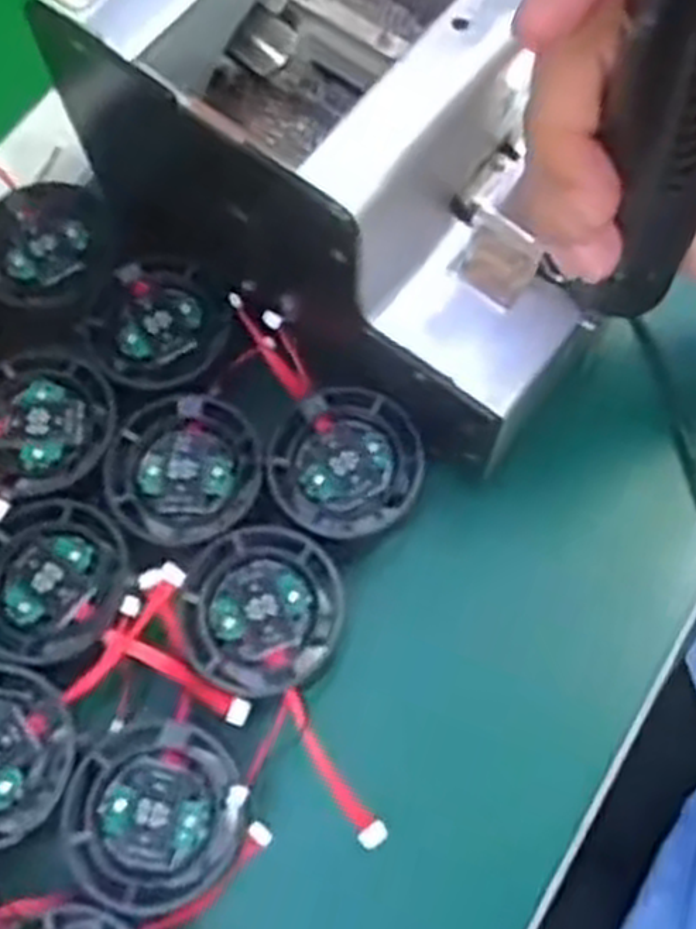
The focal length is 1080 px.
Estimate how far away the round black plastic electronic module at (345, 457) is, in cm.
38.3
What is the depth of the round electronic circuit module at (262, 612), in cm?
35.6
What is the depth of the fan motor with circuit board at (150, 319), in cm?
40.2
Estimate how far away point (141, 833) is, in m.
0.320
